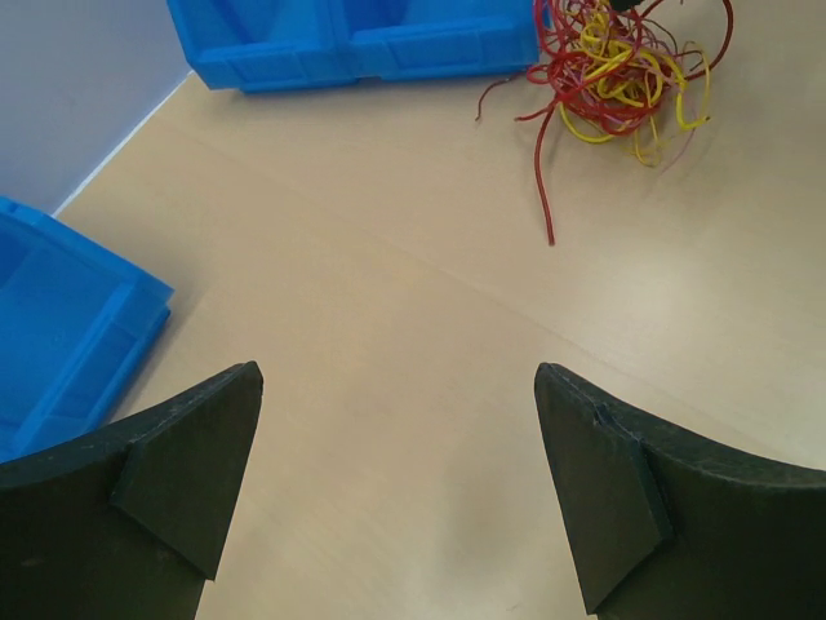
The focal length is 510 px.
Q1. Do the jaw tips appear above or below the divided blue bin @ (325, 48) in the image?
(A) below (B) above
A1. A

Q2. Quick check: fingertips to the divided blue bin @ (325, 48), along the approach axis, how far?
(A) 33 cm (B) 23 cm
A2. A

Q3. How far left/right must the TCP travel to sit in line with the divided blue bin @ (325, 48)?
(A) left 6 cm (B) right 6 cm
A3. A

